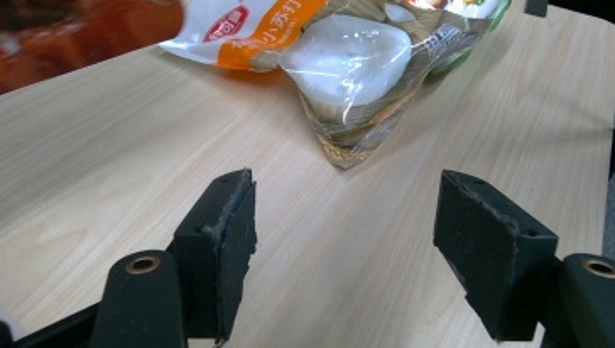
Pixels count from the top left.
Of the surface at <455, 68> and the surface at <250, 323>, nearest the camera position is the surface at <250, 323>.
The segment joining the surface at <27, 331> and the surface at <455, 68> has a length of 12.7 inches.
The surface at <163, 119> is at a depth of 9.8 inches.
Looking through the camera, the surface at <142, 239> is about 7.5 inches away.
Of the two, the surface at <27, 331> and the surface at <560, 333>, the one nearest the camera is the surface at <560, 333>.
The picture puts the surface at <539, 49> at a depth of 12.9 inches.
